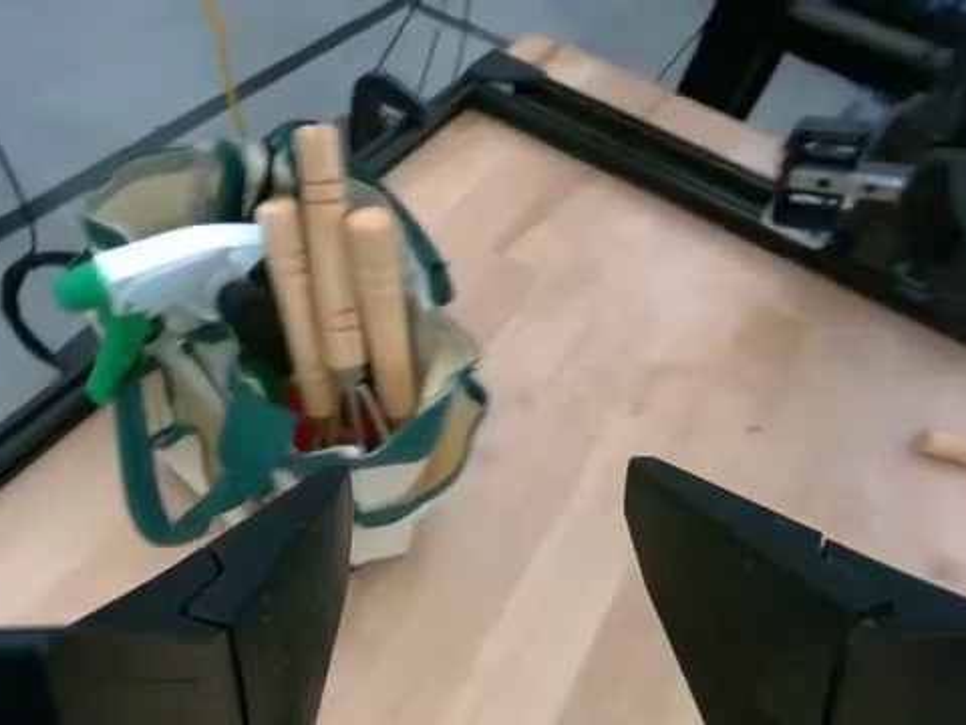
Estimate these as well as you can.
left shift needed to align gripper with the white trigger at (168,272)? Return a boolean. true
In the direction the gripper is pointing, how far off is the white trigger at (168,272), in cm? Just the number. 14
